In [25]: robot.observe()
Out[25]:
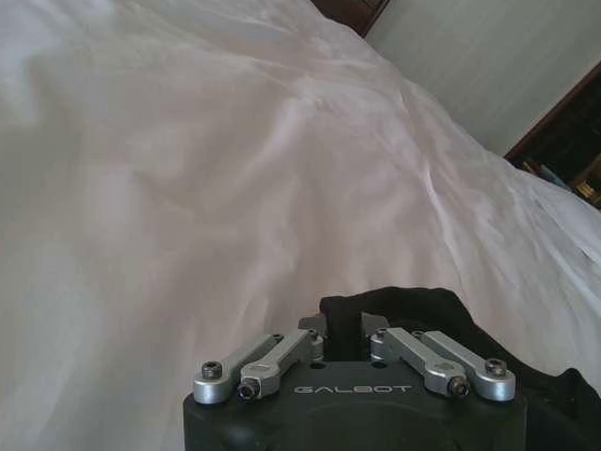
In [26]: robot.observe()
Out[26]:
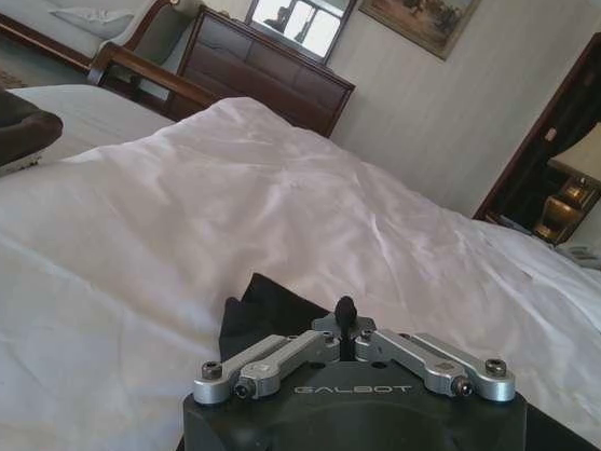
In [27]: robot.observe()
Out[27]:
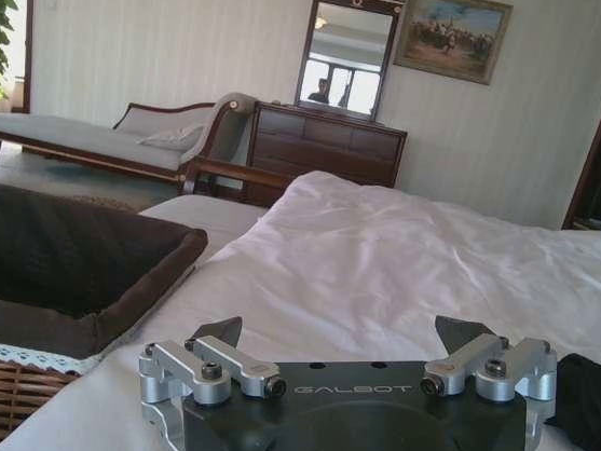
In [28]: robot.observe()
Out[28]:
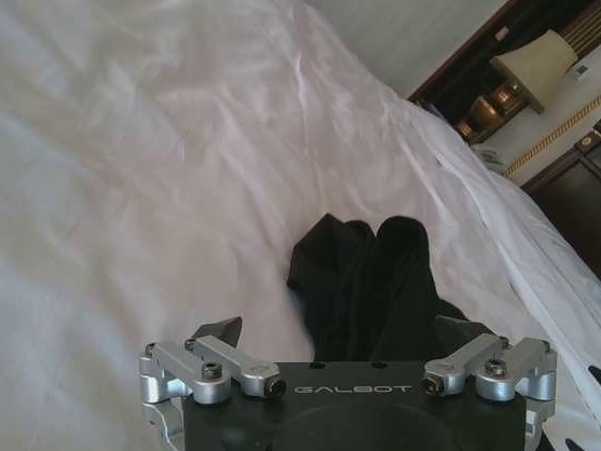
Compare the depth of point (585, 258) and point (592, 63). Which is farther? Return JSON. {"result": "point (592, 63)"}
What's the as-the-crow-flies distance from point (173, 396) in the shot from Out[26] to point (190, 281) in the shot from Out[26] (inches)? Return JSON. {"result_in": 5.1}
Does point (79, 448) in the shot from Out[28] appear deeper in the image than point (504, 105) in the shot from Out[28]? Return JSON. {"result": false}
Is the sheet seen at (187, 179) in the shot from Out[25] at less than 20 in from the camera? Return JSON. {"result": true}
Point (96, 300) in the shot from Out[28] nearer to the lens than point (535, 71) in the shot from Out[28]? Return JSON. {"result": true}
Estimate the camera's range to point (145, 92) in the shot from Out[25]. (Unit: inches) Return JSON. {"result_in": 11.4}
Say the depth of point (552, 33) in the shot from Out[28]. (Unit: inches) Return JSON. {"result_in": 88.6}
